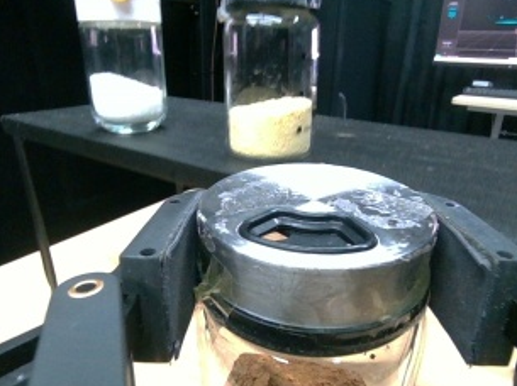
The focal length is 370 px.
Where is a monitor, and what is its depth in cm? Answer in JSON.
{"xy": [509, 26], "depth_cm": 144.1}
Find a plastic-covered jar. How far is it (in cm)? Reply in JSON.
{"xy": [272, 24], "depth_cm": 19.9}
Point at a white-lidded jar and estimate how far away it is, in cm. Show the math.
Position in the image: (117, 11)
Edge pixels: (84, 62), (161, 57)
Apparent size = sqrt((161 - 84)^2 + (62 - 57)^2) = 77 px
Actual size: about 5.5 cm
Distance from the camera = focal length * actual size / apparent size = 370 * 5.5 / 77 = 26.4 cm
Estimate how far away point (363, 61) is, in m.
1.741
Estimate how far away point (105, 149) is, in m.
0.268
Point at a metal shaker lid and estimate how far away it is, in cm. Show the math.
Position in the image: (317, 231)
Edge pixels: (204, 246), (433, 246)
Apparent size = 433 - 204 = 229 px
Actual size: about 4.6 cm
Distance from the camera = focal length * actual size / apparent size = 370 * 4.6 / 229 = 7.4 cm
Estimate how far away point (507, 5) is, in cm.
143.0
